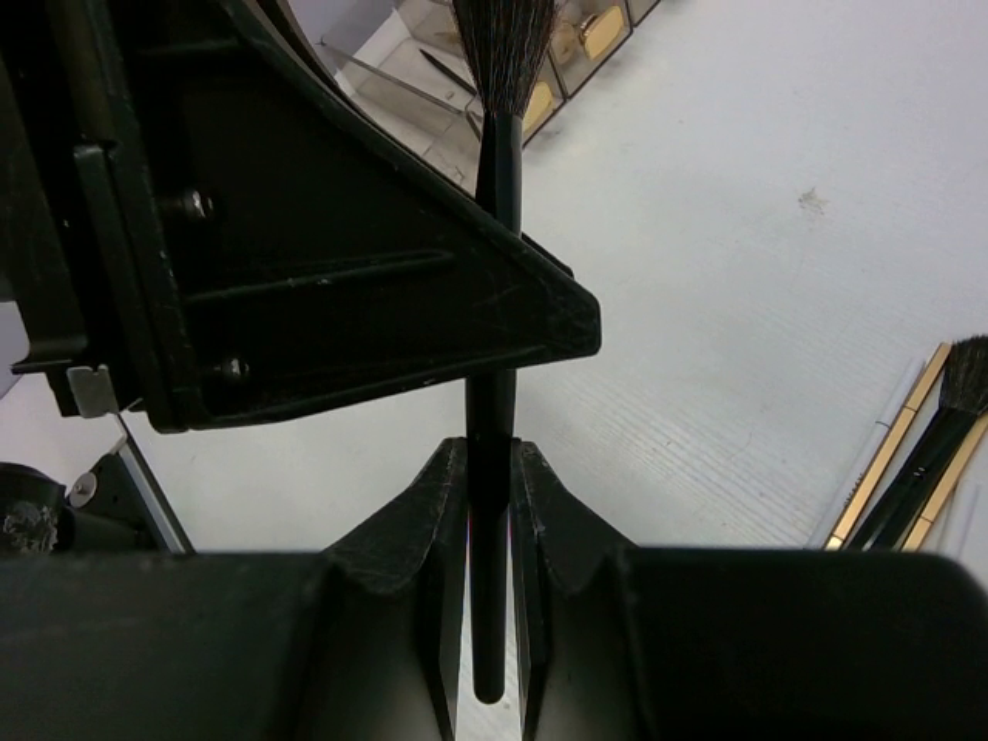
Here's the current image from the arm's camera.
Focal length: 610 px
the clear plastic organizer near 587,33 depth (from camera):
43.3 centimeters
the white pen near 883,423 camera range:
29.4 centimeters
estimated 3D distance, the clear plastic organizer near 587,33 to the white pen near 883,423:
32.5 centimeters
